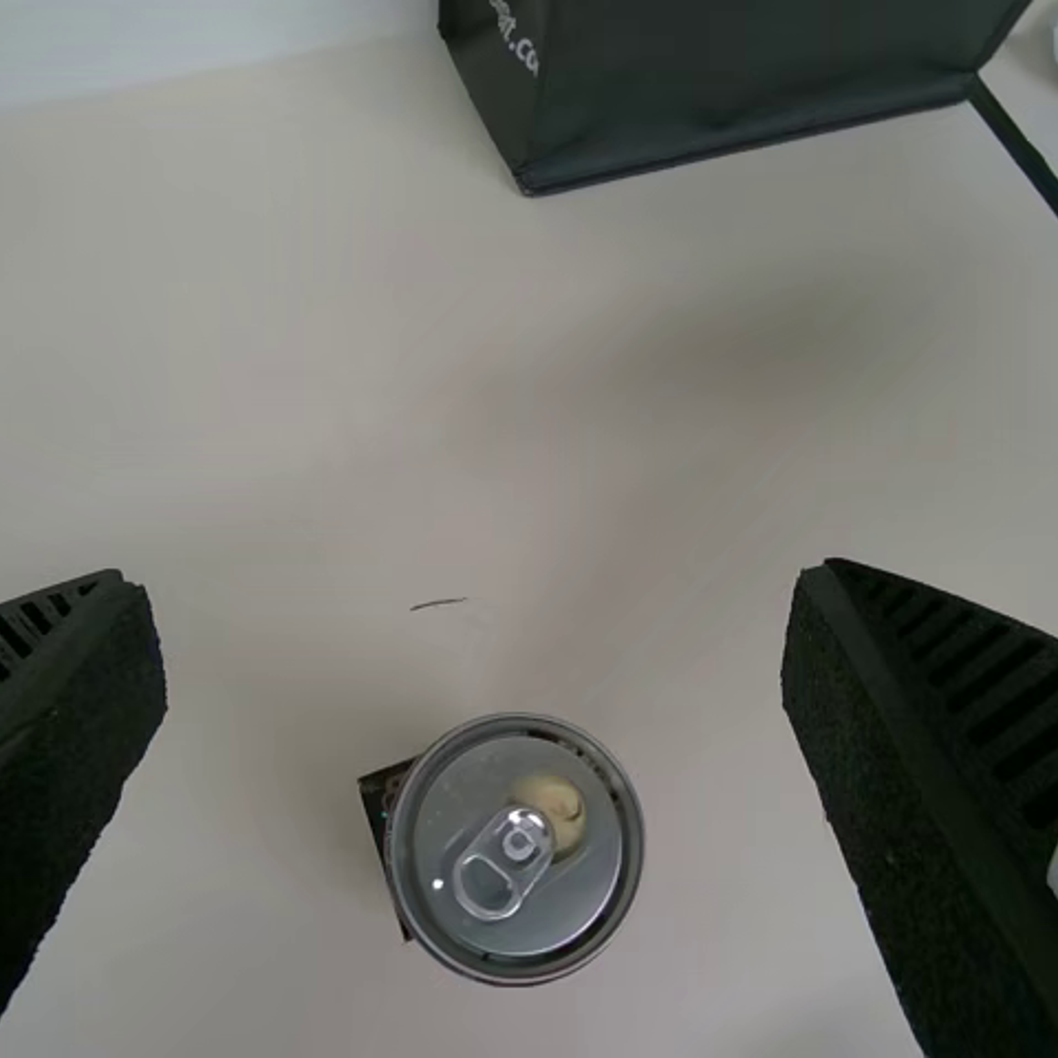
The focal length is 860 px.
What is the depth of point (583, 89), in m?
0.398
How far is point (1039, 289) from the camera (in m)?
0.450
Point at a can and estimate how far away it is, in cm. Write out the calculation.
Location: (483, 772)
Opposite edges: (513, 715), (513, 986)
Span in the image = 986 − 715 = 271 px
Actual span ≈ 5.4 cm
Depth = focal length × actual span ÷ span in the image = 860 × 5.4 ÷ 271 = 17.1 cm
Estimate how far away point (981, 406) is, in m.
0.417
